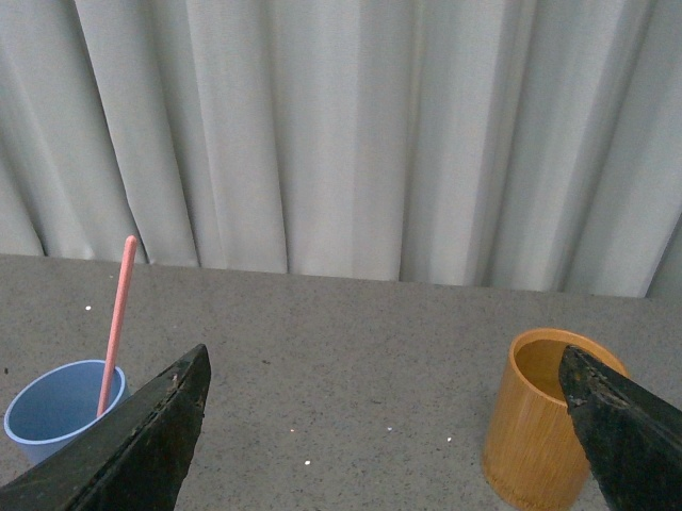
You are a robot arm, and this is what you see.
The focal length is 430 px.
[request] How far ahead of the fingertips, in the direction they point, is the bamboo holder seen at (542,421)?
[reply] About 4.7 inches.
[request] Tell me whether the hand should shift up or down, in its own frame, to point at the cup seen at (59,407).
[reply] You'd move down.
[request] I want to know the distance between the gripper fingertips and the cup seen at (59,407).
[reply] Roughly 14.1 inches.
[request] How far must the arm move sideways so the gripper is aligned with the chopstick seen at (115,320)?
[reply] It's 7.3 inches left.
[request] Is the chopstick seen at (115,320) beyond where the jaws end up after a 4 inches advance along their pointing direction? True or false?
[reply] true
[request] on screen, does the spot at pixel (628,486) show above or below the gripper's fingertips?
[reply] In the picture, the spot at pixel (628,486) is below the gripper's fingertips.
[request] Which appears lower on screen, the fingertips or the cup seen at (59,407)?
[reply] In the photo, the cup seen at (59,407) appears lower than the fingertips.
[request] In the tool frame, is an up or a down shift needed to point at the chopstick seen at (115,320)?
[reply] It's down in the gripper's frame.
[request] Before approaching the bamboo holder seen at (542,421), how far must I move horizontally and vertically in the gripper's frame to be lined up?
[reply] Move 5.1 inches right and 6.7 inches down.
